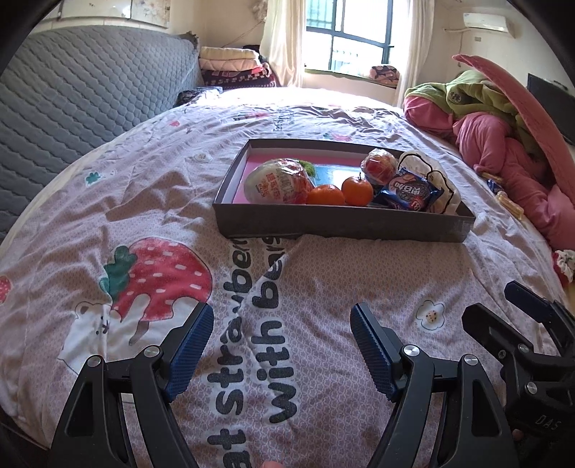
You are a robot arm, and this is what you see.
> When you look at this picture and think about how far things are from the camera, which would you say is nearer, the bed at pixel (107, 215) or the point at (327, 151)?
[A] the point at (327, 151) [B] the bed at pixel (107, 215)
B
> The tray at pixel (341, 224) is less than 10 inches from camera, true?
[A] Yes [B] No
A
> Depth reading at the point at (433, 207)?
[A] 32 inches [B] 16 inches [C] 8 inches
C
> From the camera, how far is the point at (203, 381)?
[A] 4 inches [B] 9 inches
A
